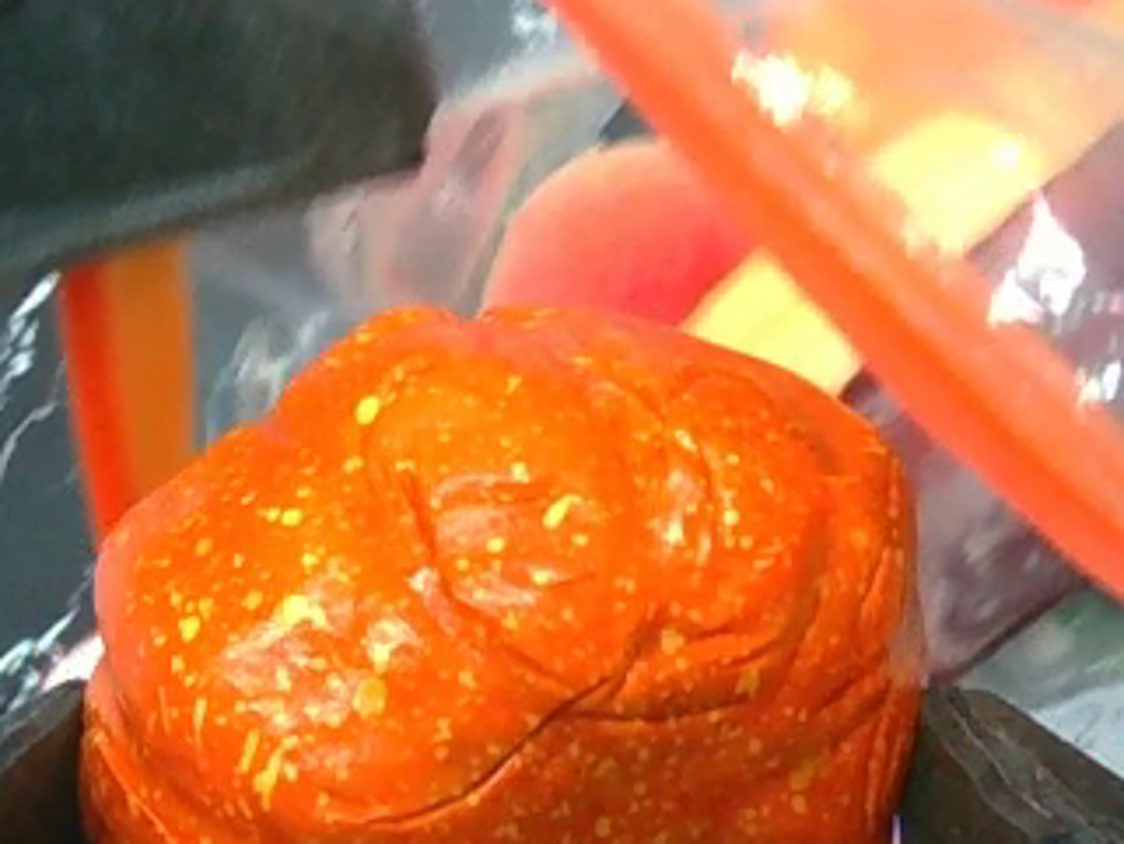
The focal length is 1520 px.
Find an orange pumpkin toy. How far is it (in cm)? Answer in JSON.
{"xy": [502, 691], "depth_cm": 11.1}
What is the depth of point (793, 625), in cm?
12.1
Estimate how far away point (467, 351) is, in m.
0.125
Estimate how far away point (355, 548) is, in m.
0.115
